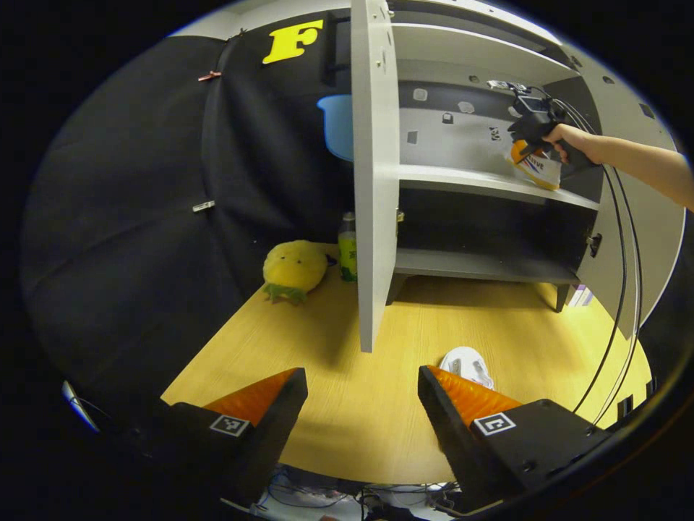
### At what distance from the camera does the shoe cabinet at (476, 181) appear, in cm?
approx. 34.2 cm

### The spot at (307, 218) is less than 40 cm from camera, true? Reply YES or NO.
NO

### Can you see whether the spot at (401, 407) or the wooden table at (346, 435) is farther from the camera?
the spot at (401, 407)

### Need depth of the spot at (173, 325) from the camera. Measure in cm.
approx. 67.7 cm

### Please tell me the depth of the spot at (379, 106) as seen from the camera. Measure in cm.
approx. 14.6 cm

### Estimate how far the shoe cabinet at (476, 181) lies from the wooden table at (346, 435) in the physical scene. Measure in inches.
approx. 20.1 in

